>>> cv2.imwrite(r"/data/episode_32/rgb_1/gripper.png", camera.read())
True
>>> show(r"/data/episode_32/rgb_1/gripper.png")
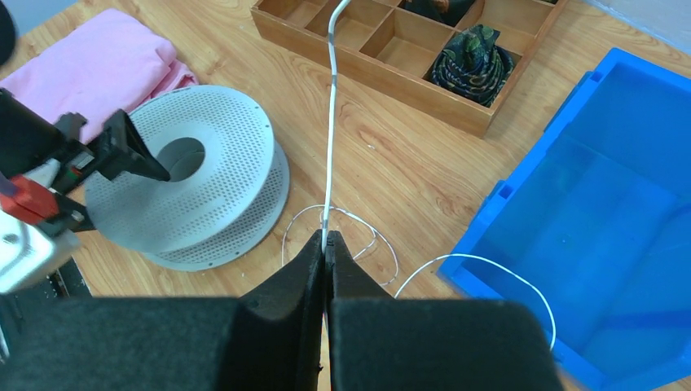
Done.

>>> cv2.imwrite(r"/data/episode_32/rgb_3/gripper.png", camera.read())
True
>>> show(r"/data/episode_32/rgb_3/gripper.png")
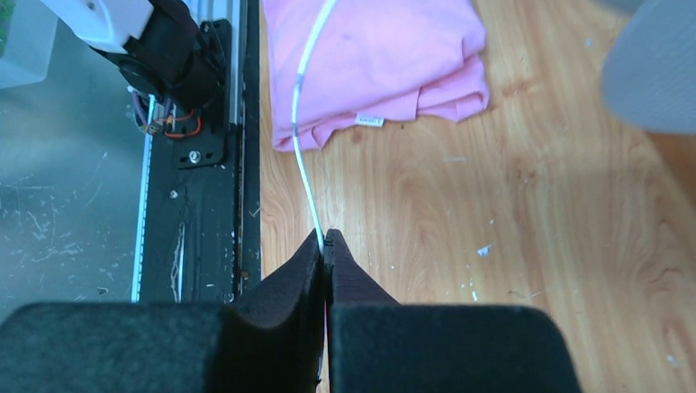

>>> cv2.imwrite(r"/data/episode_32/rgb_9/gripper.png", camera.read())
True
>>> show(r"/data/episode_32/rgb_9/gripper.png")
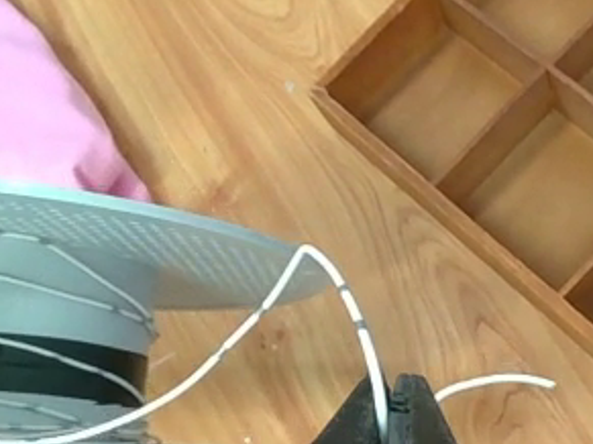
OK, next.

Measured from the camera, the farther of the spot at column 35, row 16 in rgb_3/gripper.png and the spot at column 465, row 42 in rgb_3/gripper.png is the spot at column 35, row 16 in rgb_3/gripper.png.
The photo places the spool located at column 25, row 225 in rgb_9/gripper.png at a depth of 25.7 centimetres.
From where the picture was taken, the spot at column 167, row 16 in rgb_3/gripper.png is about 35.2 centimetres away.
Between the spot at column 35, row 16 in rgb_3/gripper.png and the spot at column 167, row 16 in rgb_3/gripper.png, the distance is 36.9 centimetres.
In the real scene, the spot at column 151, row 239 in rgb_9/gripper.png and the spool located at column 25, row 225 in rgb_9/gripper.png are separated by 3.4 centimetres, point to point.
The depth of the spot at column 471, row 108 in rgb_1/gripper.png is 37.2 centimetres.
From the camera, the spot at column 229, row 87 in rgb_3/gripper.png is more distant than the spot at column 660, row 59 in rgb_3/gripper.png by 35.5 centimetres.
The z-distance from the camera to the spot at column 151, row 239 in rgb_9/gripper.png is 25.7 centimetres.
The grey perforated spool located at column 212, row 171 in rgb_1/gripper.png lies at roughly 35.6 centimetres from the camera.
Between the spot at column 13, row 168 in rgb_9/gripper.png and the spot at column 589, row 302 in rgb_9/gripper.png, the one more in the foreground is the spot at column 589, row 302 in rgb_9/gripper.png.
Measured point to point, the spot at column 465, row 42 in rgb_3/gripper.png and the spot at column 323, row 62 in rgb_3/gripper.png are 14.9 centimetres apart.
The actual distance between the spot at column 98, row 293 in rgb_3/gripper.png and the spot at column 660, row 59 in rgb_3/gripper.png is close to 53.7 centimetres.
